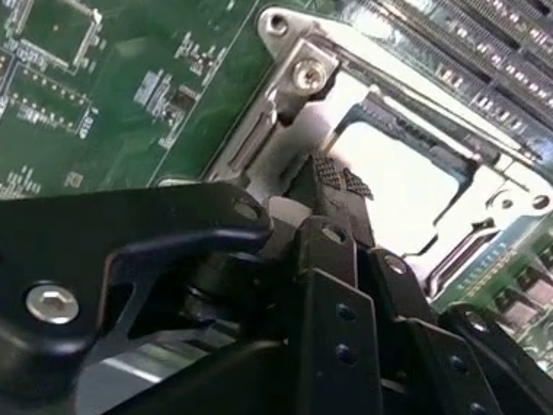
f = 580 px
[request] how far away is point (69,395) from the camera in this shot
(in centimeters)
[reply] 7.2 cm.
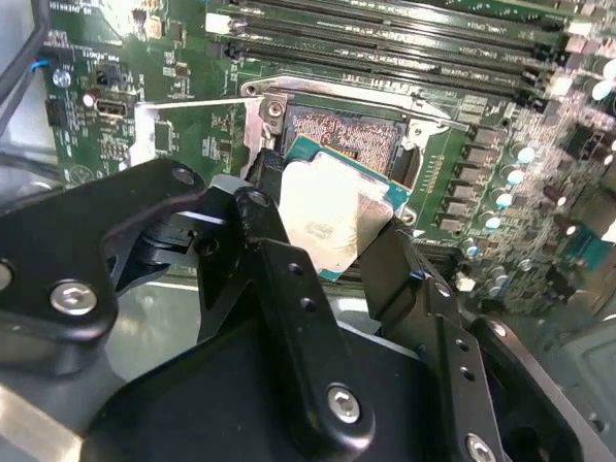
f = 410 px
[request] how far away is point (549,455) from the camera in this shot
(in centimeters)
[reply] 8.6 cm.
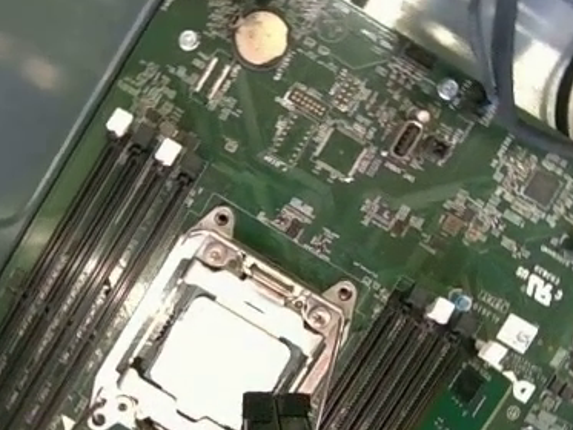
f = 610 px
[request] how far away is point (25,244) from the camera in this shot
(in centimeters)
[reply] 23.1 cm.
